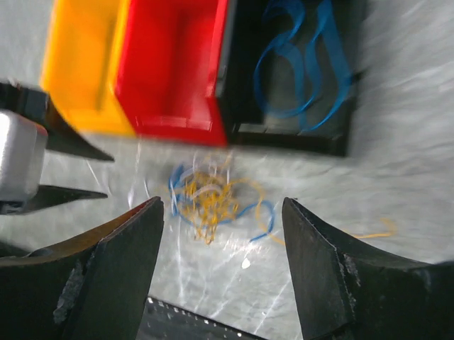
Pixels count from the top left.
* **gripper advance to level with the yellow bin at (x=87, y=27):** 31.1 centimeters
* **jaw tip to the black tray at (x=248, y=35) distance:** 20.3 centimeters
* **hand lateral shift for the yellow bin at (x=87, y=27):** left: 19.8 centimeters
